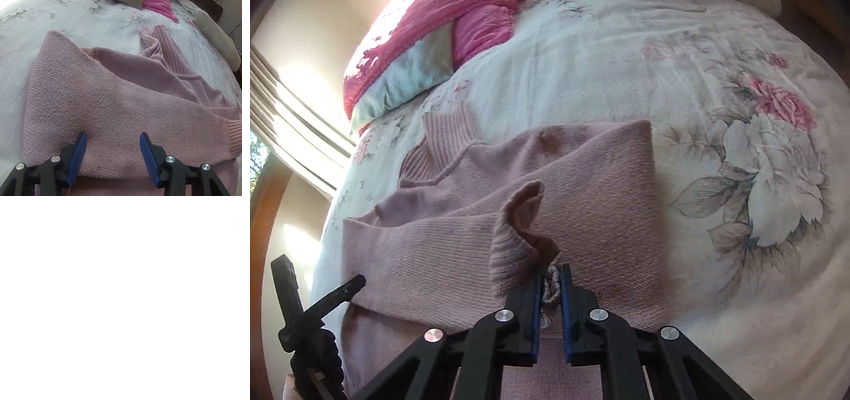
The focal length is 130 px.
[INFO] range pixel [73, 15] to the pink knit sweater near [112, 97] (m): 0.229
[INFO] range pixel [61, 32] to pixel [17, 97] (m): 0.151
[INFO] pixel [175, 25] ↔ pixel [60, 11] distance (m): 0.375
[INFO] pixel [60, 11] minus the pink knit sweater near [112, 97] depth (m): 0.060
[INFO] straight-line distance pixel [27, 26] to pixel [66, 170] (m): 0.234
